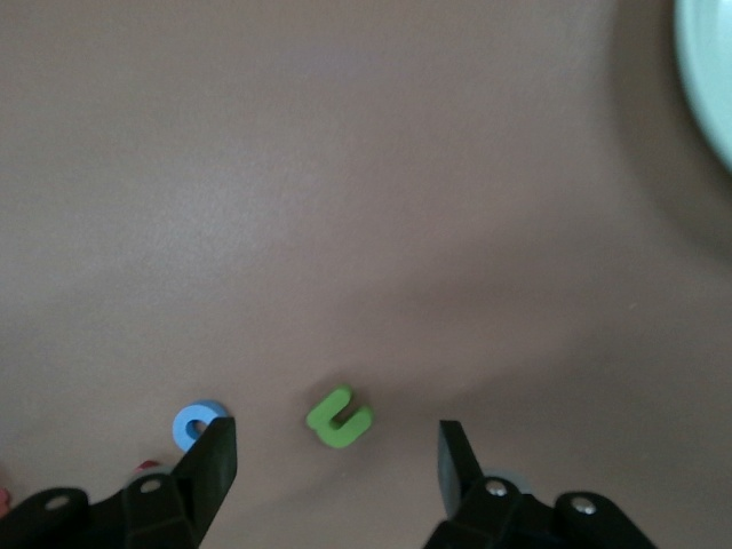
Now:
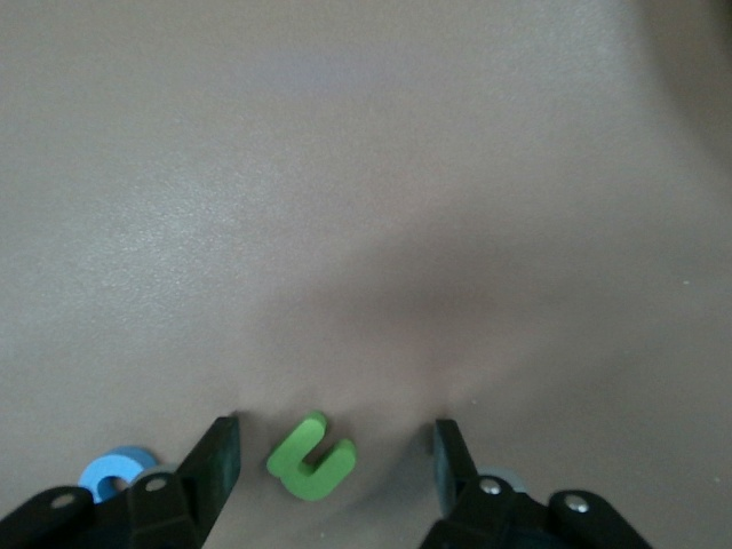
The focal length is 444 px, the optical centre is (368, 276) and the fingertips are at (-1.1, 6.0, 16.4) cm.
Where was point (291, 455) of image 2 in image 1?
[324, 415]
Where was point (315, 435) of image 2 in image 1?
[342, 401]
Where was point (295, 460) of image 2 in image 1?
[327, 418]
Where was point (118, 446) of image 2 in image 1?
[200, 399]
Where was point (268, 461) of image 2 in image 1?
[307, 417]
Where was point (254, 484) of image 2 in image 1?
[296, 433]
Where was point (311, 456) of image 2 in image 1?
[339, 416]
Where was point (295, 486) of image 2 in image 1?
[326, 437]
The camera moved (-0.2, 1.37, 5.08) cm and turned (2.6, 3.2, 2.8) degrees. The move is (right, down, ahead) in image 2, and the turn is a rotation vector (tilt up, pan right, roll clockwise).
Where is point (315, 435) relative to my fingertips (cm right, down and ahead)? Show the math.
In image 1: (342, 401)
Lens distortion: small
Corrected for the turn = (342, 401) rotated by (-2.6, -3.2, -2.8) degrees = (323, 425)
Shift in y = 425 - 435 = -10 px
Pixels from centre = 425 - 276 = 149 px
Depth = (focal length * move down - pixels from centre * move ahead) / shift = (444 * 1.37 - 149 * 5.08) / (-10) = (608.28 - 756.92) / (-10) = -148.64 / (-10) = 14.9 cm
Right of the camera = (x - centre x) * depth / focal length = (315 - 368) * 14.9 / 444 = -1.8 cm
Down from the camera = (y - centre y) * depth / focal length = (435 - 276) * 14.9 / 444 = 5.3 cm
From the fingertips = (right, down, depth) - fingertips = (-1.8, 5.3, 14.9) - (-1.1, 6.0, 16.4) = (-0.7, -0.7, -1.5) cm
Between the fingers? yes
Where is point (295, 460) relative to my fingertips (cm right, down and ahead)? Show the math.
In image 1: (327, 418)
Lens distortion: small
Corrected for the turn = (327, 418) rotated by (-2.6, -3.2, -2.8) degrees = (309, 444)
Shift in y = 444 - 460 = -16 px
Pixels from centre = 444 - 276 = 168 px
Depth = (focal length * move down - pixels from centre * move ahead) / shift = (444 * 1.37 - 168 * 5.08) / (-16) = (608.28 - 853.44) / (-16) = -245.16 / (-16) = 15.3 cm
Right of the camera = (x - centre x) * depth / focal length = (295 - 368) * 15.3 / 444 = -2.5 cm
Down from the camera = (y - centre y) * depth / focal length = (460 - 276) * 15.3 / 444 = 6.3 cm
From the fingertips = (right, down, depth) - fingertips = (-2.5, 6.3, 15.3) - (-1.1, 6.0, 16.4) = (-1.4, 0.3, -1.1) cm
Between the fingers? yes
